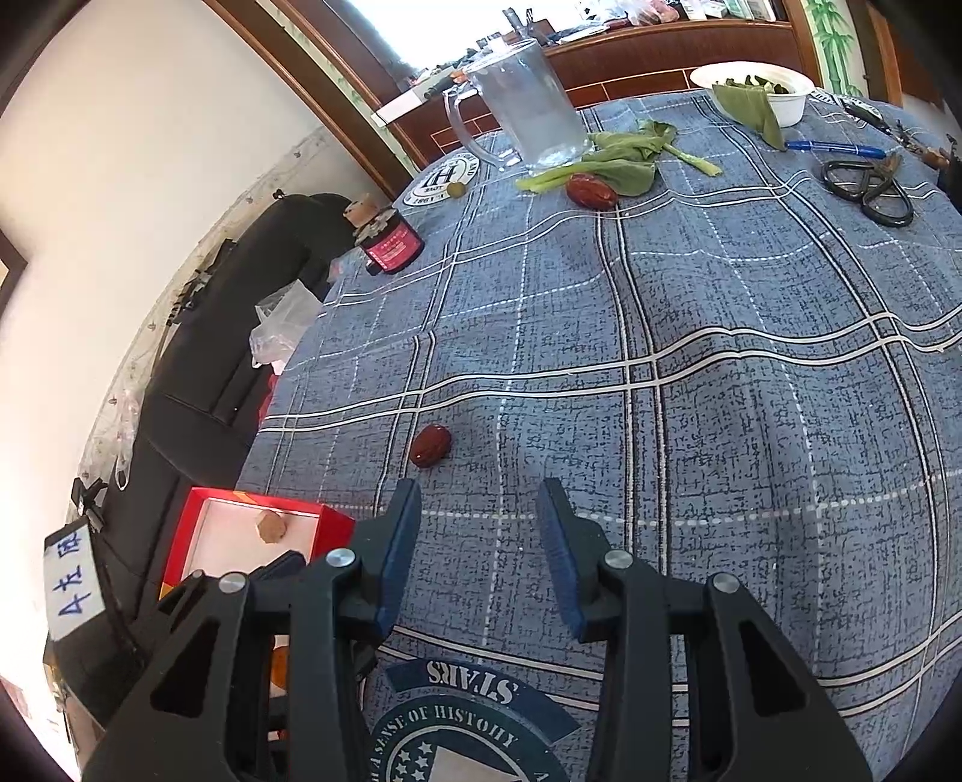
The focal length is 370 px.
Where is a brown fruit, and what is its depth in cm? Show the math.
Location: (432, 444)
Edges: (413, 463), (446, 430)
Size in pixels = sqrt((446 - 413)^2 + (463 - 430)^2) = 47 px
Actual size: about 2.8 cm
Depth = focal length * actual size / size in pixels = 370 * 2.8 / 47 = 22.0 cm
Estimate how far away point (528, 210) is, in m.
0.315
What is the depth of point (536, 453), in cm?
18.4
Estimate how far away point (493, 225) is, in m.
0.330
